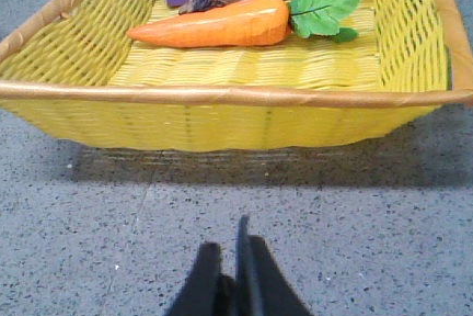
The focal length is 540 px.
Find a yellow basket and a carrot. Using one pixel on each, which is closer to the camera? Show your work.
Yellow basket: pixel (67, 72), depth ≈ 39.7 cm
Carrot: pixel (254, 21), depth ≈ 43.9 cm
Comparison: 39.7 < 43.9
Answer: yellow basket
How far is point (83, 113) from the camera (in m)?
0.311
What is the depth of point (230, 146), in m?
0.334
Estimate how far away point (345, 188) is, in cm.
33.2
